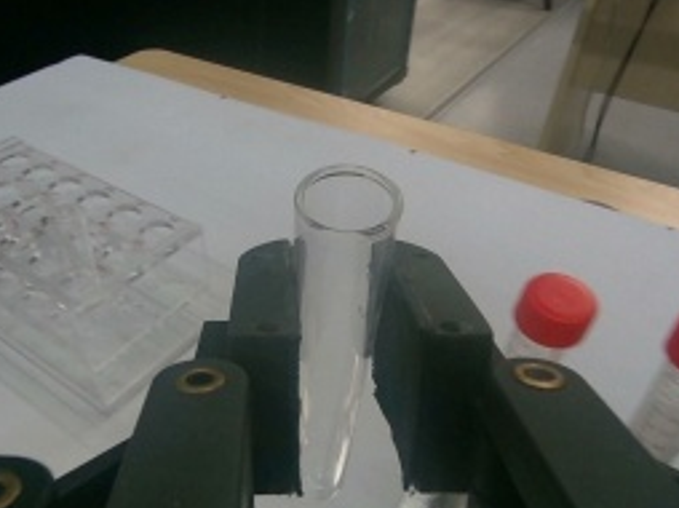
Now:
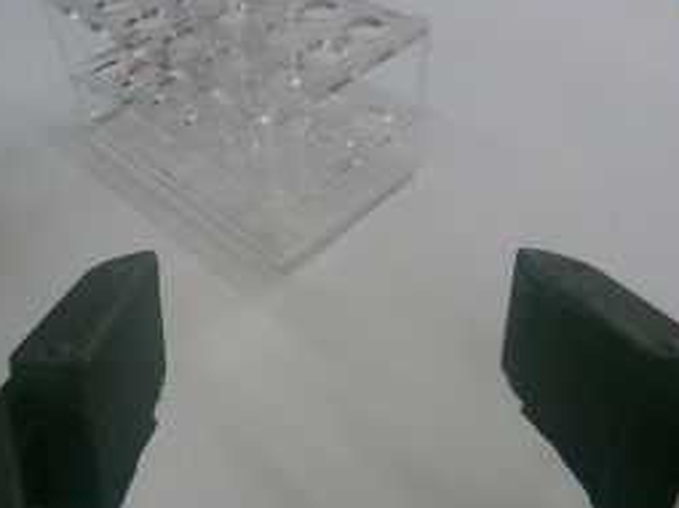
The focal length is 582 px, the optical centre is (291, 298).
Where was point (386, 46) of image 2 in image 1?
[172, 244]
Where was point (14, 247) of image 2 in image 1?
out of view
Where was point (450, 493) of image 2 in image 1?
out of view
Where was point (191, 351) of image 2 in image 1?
hidden
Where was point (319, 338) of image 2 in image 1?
hidden
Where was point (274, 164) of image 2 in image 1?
[85, 338]
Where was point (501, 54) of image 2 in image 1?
[290, 220]
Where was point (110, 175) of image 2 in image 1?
out of view
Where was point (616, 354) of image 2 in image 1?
on the gripper
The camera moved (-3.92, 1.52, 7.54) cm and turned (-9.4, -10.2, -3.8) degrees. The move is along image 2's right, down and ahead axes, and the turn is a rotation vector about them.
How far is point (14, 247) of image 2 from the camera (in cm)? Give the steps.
In image 1: out of view, so can't triangulate
Depth by eye ≈ 25.4 cm
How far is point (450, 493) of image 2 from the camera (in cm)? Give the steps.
In image 1: out of view, so can't triangulate
Depth by eye ≈ 17.5 cm
